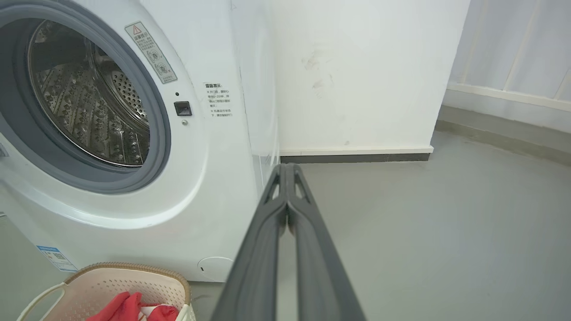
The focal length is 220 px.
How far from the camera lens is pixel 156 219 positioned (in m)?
0.462

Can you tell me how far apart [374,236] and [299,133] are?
1.721ft

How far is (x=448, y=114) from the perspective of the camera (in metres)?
1.353

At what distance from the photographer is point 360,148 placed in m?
1.018

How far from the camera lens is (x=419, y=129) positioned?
0.956 metres

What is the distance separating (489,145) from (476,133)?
4.25 inches

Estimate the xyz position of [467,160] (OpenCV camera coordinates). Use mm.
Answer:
(850, 11, 1007)

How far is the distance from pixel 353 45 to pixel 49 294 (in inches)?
42.80

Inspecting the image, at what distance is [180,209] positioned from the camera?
17.08 inches

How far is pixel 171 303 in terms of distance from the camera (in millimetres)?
495

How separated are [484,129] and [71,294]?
1773 millimetres

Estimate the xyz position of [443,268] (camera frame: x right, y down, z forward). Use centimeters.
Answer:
(43.2, 30.1, 58.5)

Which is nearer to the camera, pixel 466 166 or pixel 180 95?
pixel 180 95

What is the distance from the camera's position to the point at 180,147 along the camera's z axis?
1.250ft

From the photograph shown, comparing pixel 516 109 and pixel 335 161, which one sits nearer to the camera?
pixel 335 161

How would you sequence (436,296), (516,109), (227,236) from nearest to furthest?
(227,236) < (436,296) < (516,109)

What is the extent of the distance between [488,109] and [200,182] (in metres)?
1.697

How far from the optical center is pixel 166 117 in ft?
1.158

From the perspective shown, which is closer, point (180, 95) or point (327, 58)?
point (180, 95)

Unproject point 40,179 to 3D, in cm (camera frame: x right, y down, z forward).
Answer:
(-51.0, 4.6, 43.8)

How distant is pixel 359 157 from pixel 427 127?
12.09 inches

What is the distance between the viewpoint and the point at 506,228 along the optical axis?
68.2 centimetres

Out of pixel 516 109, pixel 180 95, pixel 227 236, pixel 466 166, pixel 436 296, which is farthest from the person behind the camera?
pixel 516 109
